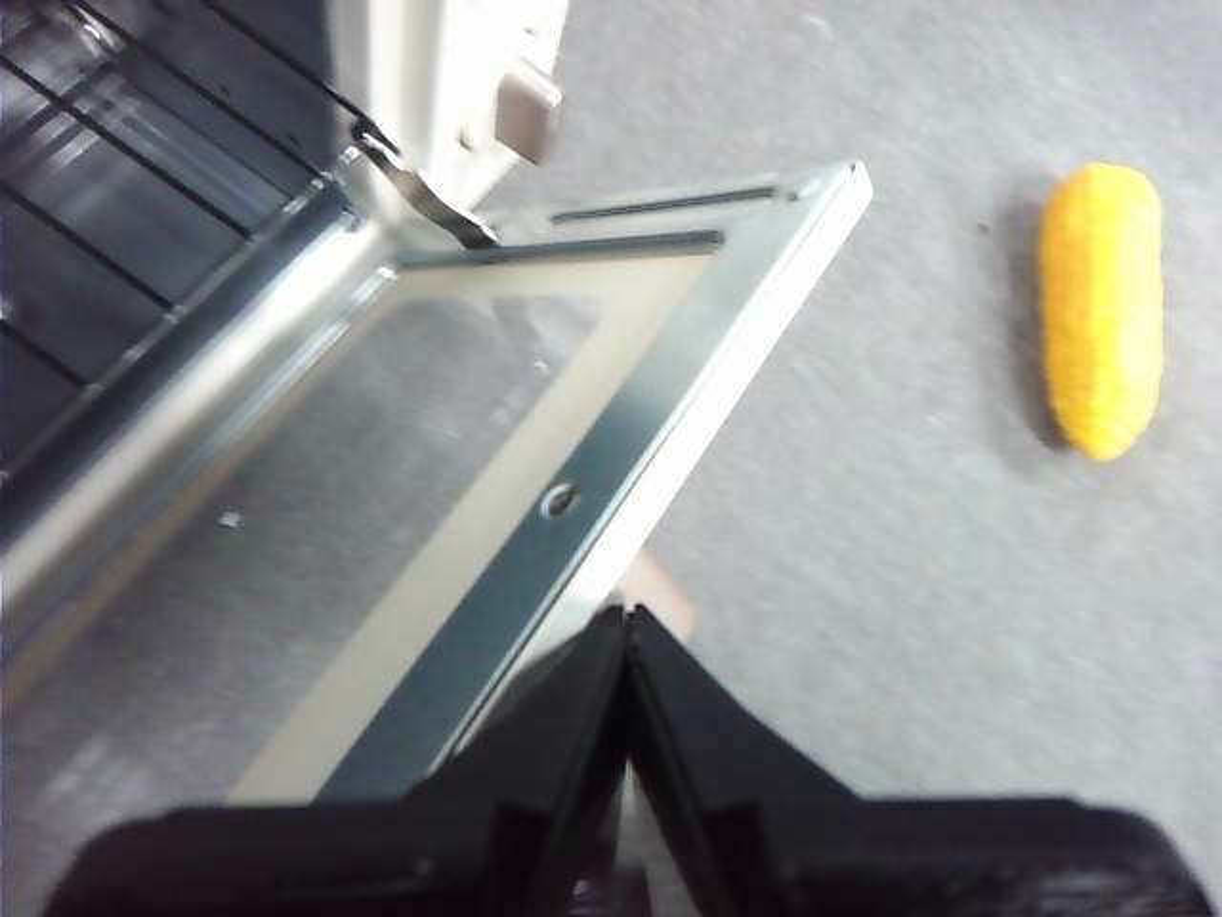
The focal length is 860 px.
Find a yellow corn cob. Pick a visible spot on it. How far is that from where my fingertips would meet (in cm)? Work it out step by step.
Where the fingertips would meet: at (631, 667), depth ≈ 12.3 cm
Yellow corn cob: at (1102, 308), depth ≈ 34.7 cm
Ahead = object depth − fingertip depth = 34.7 − 12.3 = 22.4 cm
Right of the fingertips ≈ 18.9 cm
Down from the fingertips ≈ -9.0 cm
Total distance = √(ahead² + right² + down²) = √(22.4² + 18.9² + (-9.0)²) = 30.7 cm
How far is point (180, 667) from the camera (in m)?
0.256
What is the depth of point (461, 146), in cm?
25.4
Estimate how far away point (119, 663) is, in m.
0.252
